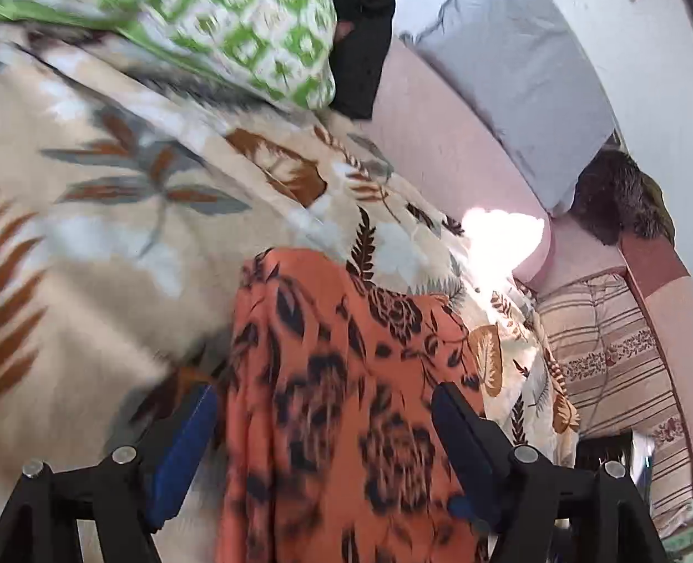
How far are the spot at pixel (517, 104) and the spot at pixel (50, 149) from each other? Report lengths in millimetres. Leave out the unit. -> 785
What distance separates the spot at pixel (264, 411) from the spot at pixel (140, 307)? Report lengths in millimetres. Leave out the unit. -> 92
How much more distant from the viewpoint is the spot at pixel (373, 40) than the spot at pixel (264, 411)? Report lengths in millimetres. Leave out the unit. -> 275
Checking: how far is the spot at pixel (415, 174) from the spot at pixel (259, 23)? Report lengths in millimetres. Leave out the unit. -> 371
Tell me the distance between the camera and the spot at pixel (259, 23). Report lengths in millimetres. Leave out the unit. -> 253
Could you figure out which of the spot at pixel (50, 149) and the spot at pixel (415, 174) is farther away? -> spot at pixel (415, 174)
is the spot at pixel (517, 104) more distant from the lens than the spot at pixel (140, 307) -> Yep.
